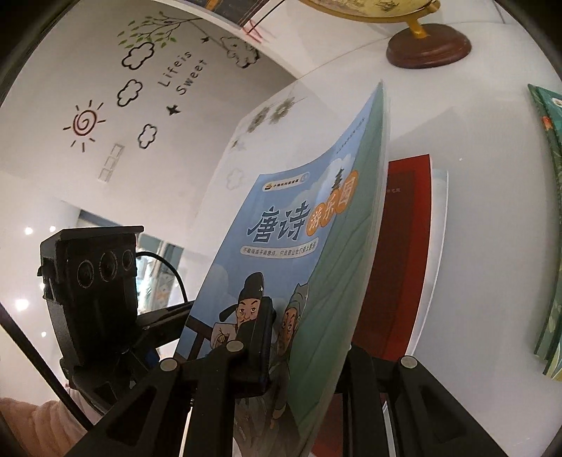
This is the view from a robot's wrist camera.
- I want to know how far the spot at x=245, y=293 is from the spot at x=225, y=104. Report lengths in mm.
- I'd say 1599 mm.
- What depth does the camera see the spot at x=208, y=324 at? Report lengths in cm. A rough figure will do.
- Depth: 15 cm.
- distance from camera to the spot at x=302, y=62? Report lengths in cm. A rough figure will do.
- About 33 cm from the camera.
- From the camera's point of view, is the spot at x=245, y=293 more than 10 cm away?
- Yes.
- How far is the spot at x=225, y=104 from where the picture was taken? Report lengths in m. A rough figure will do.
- 1.28 m or so.
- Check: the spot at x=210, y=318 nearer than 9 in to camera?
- Yes.
